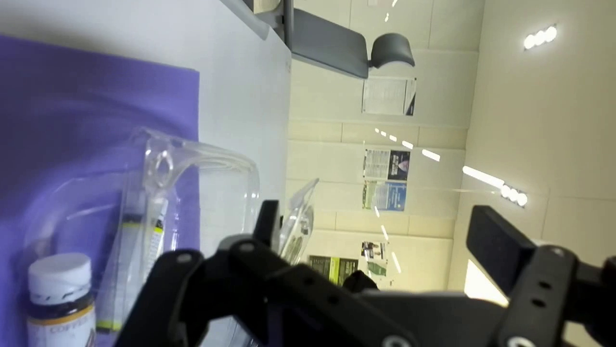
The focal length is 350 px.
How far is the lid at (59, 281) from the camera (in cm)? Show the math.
True size ≈ 2.1 cm
Edge pixels: (57, 254), (62, 303)
Apparent size = √((62 − 57)² + (303 − 254)²) = 49 px
Depth = focal length × true size ÷ apparent size = 350 × 2.1 ÷ 49 = 15.0 cm
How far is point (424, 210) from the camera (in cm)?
477.0
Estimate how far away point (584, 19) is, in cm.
272.5
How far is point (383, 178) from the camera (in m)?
4.763
